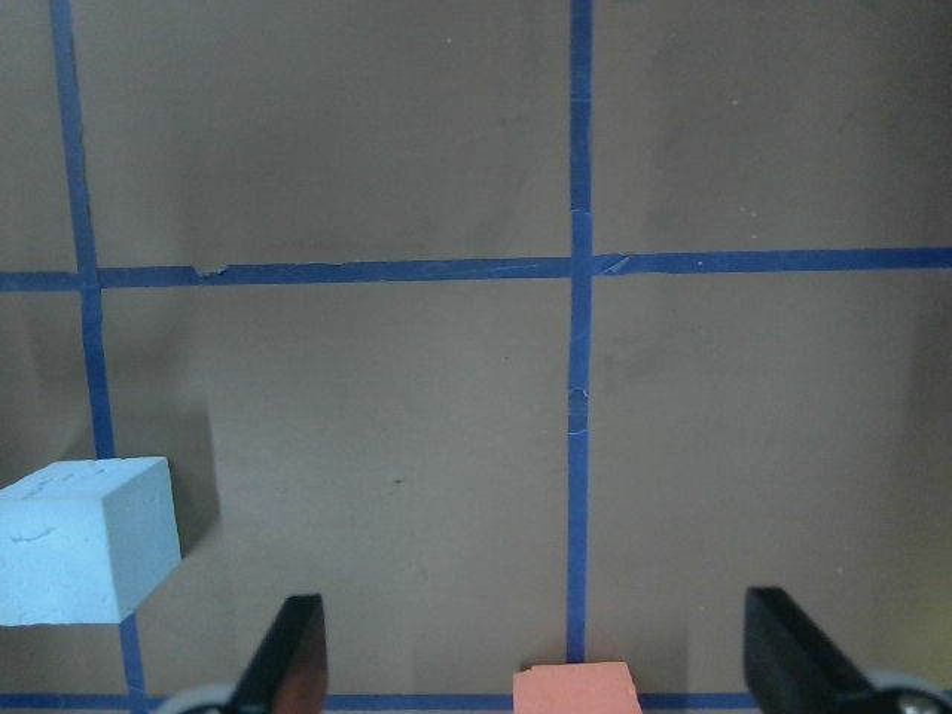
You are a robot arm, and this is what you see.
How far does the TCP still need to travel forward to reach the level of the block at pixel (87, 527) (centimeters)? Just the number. 13.2
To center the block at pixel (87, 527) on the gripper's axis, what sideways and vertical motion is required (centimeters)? left 18.0; down 2.7
